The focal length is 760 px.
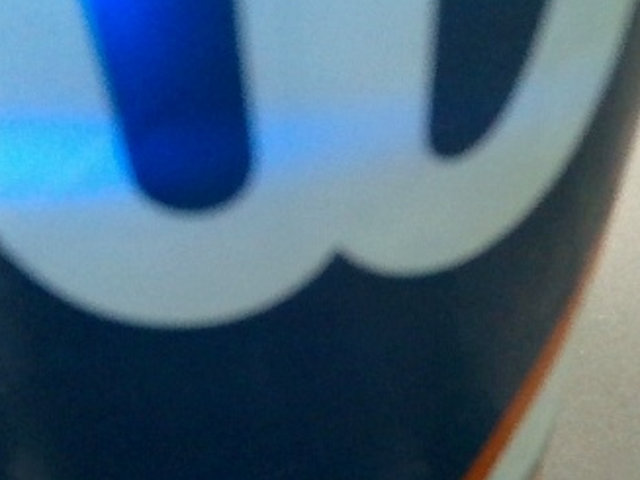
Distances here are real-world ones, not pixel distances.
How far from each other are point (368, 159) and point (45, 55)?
0.071ft

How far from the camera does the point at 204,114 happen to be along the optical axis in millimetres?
50

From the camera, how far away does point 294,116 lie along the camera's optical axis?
0.05 metres

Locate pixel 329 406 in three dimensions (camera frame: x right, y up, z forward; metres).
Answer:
(0.001, -0.013, 0.060)

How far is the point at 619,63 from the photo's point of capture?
0.203ft

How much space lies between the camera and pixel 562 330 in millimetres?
76

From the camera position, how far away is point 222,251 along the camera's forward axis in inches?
2.10

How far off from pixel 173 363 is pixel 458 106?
0.03 meters

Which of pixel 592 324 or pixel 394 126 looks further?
pixel 592 324

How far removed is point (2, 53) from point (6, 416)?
2.7 centimetres

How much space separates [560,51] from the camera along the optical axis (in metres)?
0.06

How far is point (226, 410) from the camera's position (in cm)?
5.8

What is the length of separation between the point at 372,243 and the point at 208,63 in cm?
1.7

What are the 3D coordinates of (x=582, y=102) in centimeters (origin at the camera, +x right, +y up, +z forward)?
(2.1, 1.1, 6.0)

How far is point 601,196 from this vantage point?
2.74 inches

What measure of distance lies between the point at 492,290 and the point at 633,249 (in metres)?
0.24

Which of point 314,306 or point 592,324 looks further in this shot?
point 592,324

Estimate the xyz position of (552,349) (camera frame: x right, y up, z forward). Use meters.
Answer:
(0.023, -0.011, 0.075)

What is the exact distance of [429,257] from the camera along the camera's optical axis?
0.190ft

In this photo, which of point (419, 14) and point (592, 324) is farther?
point (592, 324)
